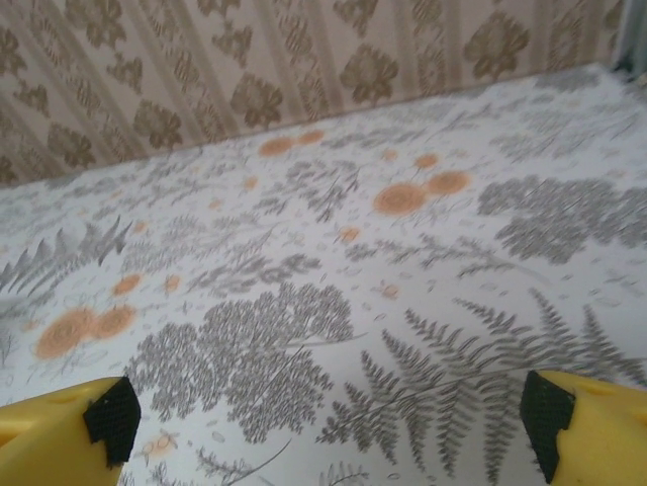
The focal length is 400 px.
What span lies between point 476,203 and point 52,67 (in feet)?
1.676

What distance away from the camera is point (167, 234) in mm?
368

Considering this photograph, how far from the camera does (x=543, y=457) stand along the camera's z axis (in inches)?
3.41

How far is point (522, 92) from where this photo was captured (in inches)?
15.49

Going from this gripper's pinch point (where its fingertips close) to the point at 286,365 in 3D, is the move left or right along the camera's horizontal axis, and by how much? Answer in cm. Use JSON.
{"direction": "left", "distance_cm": 2.5}

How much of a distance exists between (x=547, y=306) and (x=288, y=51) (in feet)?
1.234

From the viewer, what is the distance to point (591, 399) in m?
0.073

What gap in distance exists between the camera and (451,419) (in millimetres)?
189

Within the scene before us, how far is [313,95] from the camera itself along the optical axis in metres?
0.479

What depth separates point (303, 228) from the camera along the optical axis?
324 mm

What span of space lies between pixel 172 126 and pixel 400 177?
13.15 inches

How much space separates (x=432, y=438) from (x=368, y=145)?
281mm

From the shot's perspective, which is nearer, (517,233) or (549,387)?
(549,387)

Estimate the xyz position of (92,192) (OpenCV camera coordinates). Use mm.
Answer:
(-283, -60, 474)

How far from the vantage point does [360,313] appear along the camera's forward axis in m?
0.248

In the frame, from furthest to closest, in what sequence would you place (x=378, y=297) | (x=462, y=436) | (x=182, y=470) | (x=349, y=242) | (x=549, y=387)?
(x=349, y=242)
(x=378, y=297)
(x=182, y=470)
(x=462, y=436)
(x=549, y=387)

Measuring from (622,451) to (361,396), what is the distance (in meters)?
0.155

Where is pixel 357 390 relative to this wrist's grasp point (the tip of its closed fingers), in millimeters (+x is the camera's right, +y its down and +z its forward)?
(15, 44, 118)

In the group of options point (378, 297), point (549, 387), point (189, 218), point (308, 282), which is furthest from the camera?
point (189, 218)

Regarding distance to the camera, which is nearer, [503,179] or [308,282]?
[308,282]

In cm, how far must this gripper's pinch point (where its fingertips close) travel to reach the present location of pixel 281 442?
12.9

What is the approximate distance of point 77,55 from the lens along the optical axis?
18.09 inches

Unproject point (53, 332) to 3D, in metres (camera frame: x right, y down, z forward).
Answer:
(-0.215, 0.071, 0.307)

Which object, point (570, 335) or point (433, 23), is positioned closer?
point (570, 335)

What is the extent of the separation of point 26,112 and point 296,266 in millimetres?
474

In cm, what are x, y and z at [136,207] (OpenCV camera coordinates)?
(-20.3, -3.8, 42.0)

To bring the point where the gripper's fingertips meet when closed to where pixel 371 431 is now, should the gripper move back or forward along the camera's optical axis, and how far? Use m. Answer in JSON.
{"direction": "forward", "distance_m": 0.101}
